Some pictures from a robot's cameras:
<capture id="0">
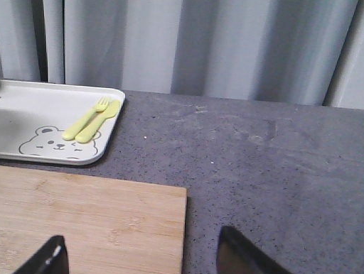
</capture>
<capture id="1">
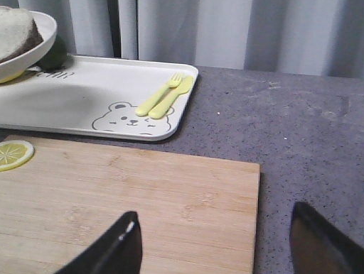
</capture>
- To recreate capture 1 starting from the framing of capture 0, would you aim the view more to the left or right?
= left
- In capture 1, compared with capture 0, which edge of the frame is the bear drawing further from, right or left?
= left
